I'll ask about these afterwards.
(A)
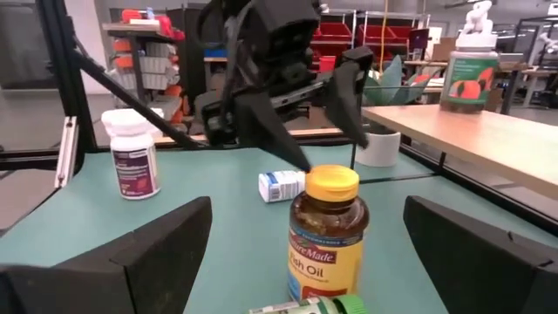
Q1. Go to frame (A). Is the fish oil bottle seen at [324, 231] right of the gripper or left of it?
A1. right

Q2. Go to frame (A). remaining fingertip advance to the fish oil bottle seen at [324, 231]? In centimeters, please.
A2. 9.8 centimeters

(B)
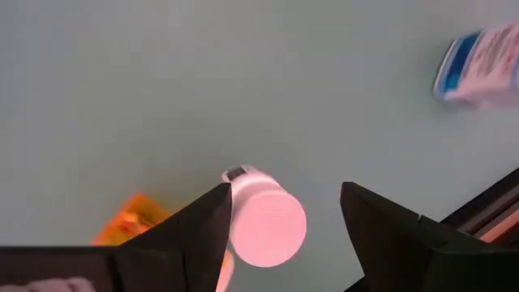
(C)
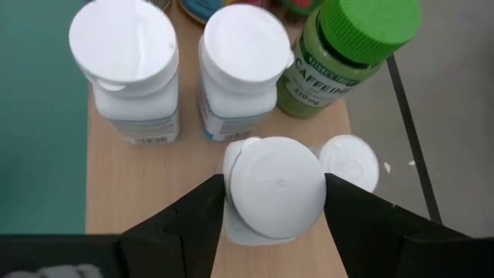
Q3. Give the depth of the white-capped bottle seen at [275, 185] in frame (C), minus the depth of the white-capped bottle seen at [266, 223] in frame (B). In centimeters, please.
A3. -2.2 centimeters

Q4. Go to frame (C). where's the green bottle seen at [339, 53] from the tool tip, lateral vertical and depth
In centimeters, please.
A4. right by 3.7 centimeters, up by 5.2 centimeters and forward by 4.2 centimeters

